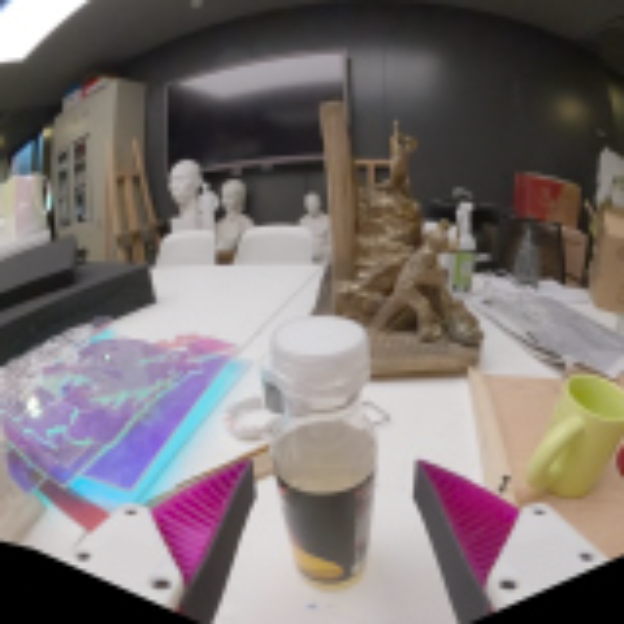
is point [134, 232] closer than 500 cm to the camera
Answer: Yes
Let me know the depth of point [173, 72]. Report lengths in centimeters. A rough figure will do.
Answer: Around 222 cm
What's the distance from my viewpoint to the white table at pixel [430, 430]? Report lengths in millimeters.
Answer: Around 341 mm
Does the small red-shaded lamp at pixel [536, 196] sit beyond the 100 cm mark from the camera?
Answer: Yes
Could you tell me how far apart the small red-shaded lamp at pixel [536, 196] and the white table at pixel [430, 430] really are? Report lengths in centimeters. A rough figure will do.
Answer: Around 202 cm
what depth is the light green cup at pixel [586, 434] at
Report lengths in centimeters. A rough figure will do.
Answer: Around 19 cm
